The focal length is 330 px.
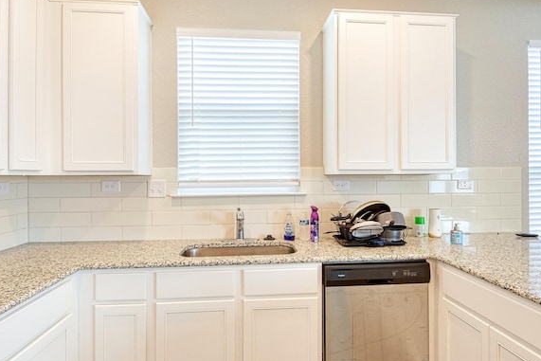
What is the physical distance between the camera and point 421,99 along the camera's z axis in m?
2.17

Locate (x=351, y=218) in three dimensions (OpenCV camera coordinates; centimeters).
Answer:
(54, 25, 217)

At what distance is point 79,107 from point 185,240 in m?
1.08

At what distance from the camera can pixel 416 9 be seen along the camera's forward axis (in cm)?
248

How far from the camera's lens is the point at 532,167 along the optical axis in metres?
2.57

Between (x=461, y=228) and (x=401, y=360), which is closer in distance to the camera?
(x=401, y=360)

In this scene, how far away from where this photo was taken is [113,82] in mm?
2021

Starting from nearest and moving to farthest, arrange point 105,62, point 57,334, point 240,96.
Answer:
1. point 57,334
2. point 105,62
3. point 240,96

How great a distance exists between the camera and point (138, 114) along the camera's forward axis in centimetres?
207

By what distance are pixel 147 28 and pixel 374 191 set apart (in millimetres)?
1998

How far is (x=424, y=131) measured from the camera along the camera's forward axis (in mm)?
2186

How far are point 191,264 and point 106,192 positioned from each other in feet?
3.19

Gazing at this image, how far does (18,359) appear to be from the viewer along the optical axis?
4.30 ft

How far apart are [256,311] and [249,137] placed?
1.19 metres

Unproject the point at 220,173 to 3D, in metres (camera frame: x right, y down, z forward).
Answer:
(-0.36, -0.05, 2.40)

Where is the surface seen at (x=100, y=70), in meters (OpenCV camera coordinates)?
(-1.03, -0.67, 2.01)

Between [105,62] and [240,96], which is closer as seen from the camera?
[105,62]

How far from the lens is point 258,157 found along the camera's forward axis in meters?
2.42

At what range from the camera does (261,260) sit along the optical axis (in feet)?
6.00

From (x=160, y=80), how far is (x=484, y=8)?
8.35 feet

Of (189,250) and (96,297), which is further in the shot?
(189,250)

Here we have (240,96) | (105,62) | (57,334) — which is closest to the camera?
(57,334)

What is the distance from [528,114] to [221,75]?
7.87 ft
